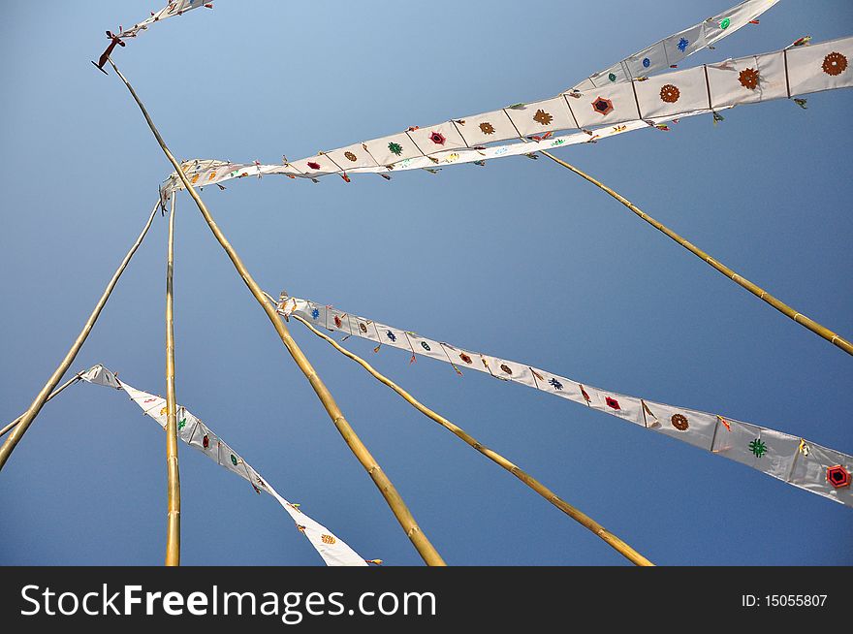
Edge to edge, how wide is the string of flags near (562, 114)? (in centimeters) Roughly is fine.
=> About 35 centimeters, judging by the image.
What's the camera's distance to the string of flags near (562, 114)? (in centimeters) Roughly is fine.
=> The depth is 493 centimeters.
